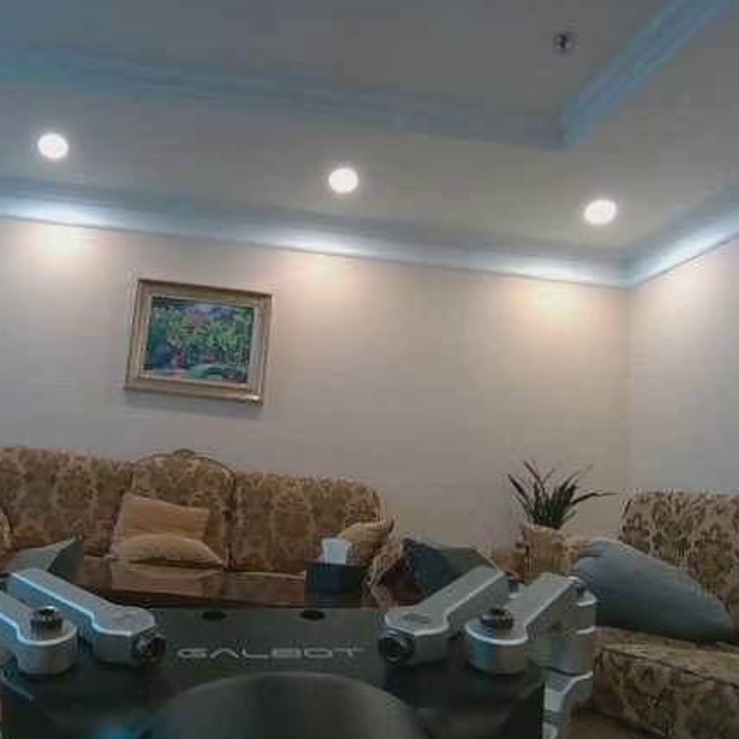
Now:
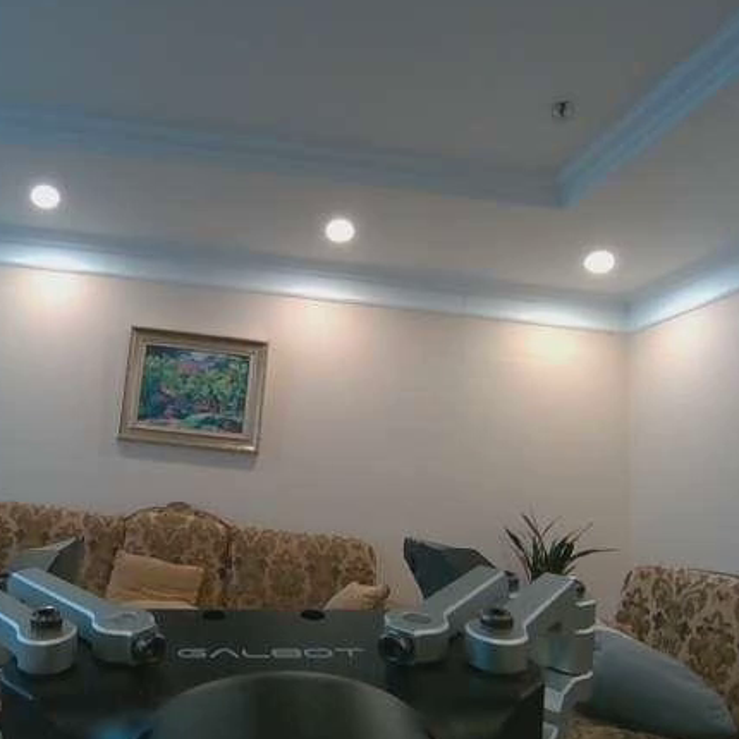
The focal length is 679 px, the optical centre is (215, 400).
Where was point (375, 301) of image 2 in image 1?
[378, 255]
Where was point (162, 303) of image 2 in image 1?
[167, 256]
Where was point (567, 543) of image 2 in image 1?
[568, 488]
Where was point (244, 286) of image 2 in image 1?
[249, 240]
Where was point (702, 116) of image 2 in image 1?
[701, 43]
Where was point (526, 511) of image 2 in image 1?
[528, 459]
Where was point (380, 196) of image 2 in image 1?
[384, 141]
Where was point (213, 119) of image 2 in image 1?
[220, 59]
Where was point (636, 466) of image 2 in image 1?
[637, 417]
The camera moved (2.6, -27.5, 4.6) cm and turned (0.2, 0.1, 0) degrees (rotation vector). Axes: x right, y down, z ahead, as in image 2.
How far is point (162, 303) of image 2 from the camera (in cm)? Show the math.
Same point in image 1: (167, 256)
Lens distortion: small
Without the rotation = (167, 256) rotated by (-0.2, -0.1, 0) degrees = (166, 258)
Disparity in y = 258 - 303 = -45 px
Pixels from centre = 258 - 400 = -142 px
Depth = (focal length * move down - pixels from centre * move ahead) / disparity = (679 * (-27.5) - (-142) * 4.6) / (-45) = (-18672.5 - (-653.2)) / (-45) = -18019.3 / (-45) = 400.4 cm
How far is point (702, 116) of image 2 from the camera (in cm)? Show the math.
Same point in image 1: (701, 43)
Lens distortion: too large to triangulate
Depth by eye ~ 240.1 cm
